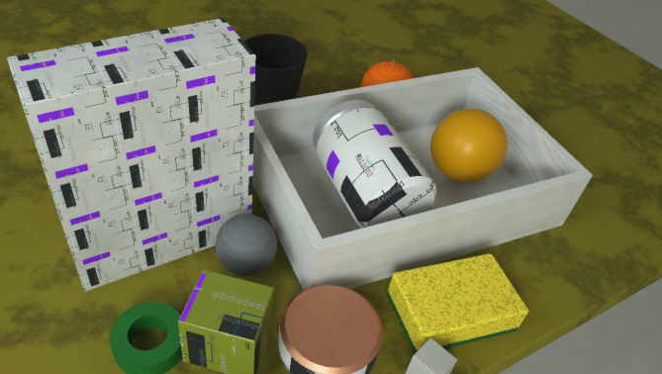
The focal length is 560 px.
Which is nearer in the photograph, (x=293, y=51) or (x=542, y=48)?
(x=293, y=51)

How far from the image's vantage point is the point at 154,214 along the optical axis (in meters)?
0.48

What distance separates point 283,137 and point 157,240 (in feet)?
0.64

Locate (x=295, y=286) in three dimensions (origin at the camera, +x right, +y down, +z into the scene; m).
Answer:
(-0.033, 0.093, 0.525)

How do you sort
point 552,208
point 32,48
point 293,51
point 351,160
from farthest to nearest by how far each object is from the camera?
point 32,48 → point 293,51 → point 552,208 → point 351,160

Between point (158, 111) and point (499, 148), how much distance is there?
0.36 meters

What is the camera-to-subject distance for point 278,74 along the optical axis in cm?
63.8

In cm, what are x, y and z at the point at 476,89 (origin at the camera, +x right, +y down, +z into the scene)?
(17.6, -11.8, 69.4)

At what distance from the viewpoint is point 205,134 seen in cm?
44.7

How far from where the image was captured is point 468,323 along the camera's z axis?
48.0 centimetres

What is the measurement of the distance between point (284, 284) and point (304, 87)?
322 millimetres

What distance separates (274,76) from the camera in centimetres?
63.9

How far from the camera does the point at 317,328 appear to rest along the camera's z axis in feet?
1.50

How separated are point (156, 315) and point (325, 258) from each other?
148mm

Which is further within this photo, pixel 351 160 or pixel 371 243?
pixel 351 160

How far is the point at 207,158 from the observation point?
466 millimetres

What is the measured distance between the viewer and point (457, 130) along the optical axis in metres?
0.60
